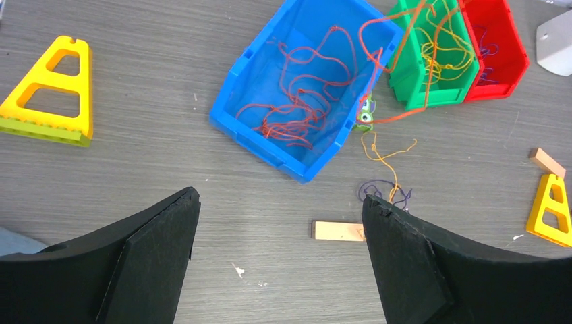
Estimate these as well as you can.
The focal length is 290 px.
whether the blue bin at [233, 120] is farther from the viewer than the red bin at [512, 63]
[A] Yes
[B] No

[B]

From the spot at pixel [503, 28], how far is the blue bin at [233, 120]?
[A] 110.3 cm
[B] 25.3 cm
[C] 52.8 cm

[C]

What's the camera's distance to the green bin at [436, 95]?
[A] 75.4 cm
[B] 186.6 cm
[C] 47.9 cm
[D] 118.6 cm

[C]

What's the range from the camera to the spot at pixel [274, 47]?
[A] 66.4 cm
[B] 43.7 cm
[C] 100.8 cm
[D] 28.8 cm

[B]

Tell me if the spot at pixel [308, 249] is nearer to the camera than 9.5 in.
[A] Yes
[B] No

[B]

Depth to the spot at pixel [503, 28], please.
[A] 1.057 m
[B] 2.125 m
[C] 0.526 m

[C]

